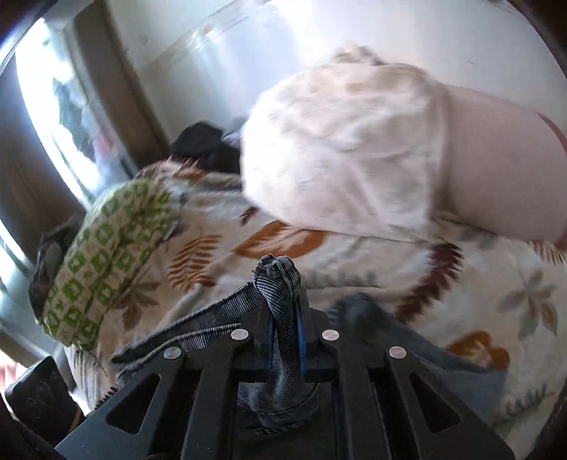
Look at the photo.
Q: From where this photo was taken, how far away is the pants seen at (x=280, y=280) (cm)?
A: ~10.8 cm
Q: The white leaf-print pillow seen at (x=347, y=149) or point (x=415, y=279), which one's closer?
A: Point (x=415, y=279)
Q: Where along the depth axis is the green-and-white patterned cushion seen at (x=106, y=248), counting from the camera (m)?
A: ~0.340 m
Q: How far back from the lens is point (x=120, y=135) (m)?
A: ~0.781 m
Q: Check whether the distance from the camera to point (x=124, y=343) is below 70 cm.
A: Yes
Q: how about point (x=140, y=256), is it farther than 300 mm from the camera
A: Yes
